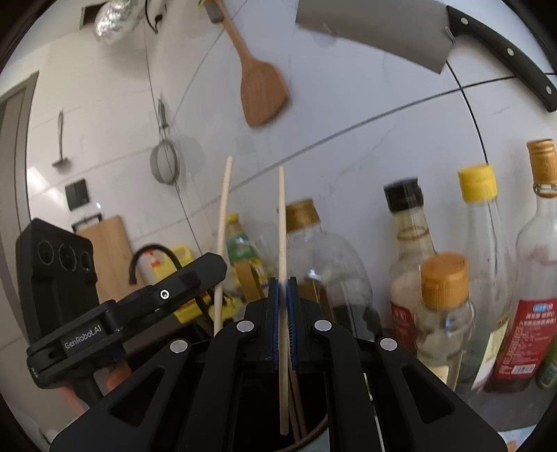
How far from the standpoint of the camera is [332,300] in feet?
0.547

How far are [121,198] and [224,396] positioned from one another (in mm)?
755

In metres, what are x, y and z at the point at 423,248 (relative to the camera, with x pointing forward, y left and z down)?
(0.141, -0.115, 0.013)

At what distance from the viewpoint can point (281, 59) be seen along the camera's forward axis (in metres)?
0.216

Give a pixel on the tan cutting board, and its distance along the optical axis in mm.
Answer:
(104,250), 512 mm

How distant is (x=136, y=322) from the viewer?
82 millimetres

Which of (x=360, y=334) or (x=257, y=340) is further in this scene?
(x=360, y=334)

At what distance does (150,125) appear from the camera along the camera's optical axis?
2.113 feet

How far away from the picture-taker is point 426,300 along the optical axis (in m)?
0.102

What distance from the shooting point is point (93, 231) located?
0.491 metres

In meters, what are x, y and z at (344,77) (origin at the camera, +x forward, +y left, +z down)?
(0.177, -0.071, -0.164)

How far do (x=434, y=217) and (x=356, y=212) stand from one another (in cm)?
9.2

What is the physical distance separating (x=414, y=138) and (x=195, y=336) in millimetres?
726

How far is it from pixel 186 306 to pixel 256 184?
48.7 cm

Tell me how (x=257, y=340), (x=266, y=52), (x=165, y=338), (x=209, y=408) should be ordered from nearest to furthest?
(x=209, y=408), (x=257, y=340), (x=266, y=52), (x=165, y=338)

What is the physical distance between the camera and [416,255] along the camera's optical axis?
14.5cm

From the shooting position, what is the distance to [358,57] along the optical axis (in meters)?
0.154

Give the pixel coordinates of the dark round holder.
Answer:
(313, 435)

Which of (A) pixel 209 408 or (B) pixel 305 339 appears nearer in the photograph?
(A) pixel 209 408
